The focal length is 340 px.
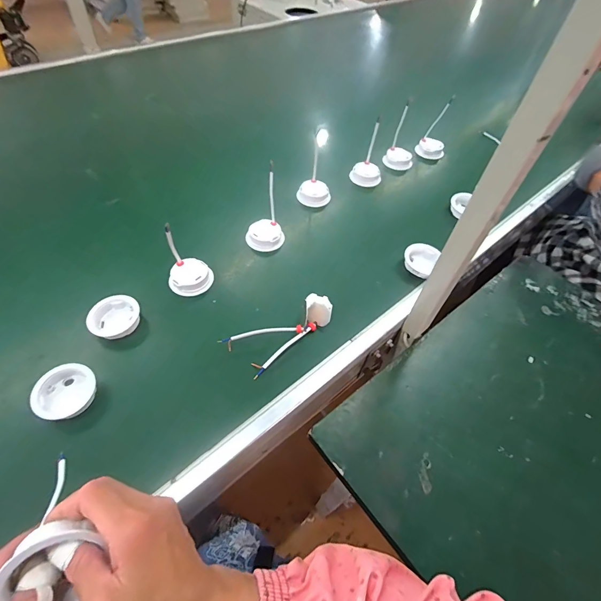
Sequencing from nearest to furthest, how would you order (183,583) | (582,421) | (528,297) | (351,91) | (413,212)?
1. (183,583)
2. (582,421)
3. (528,297)
4. (413,212)
5. (351,91)

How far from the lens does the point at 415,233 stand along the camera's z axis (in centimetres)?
72.3

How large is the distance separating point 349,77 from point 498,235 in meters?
1.621

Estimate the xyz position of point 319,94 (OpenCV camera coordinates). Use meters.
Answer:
(0.106, -1.151, 1.916)

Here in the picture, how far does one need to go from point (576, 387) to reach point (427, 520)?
12.44 inches

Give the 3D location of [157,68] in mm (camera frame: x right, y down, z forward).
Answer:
(-568, -921, 1363)

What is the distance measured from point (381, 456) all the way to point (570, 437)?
0.270 meters

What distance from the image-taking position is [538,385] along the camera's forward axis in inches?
20.70

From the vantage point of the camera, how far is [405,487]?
433mm

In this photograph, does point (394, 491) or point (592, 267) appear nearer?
point (394, 491)

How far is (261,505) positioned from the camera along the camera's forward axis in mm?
1018

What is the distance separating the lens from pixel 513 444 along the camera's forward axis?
1.549 feet

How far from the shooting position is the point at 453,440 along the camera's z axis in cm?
47.1

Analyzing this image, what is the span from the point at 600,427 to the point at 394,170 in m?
0.642

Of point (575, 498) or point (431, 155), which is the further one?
point (431, 155)

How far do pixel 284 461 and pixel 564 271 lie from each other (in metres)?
0.921

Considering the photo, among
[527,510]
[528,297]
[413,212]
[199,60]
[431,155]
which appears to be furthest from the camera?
[199,60]

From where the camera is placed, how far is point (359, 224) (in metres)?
0.726

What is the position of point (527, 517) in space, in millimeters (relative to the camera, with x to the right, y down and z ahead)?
(276, 264, 418)

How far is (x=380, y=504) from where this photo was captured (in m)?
0.422

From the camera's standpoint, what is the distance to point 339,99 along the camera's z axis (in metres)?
1.955

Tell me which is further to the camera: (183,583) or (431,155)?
(431,155)

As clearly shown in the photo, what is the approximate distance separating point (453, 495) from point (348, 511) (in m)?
0.759
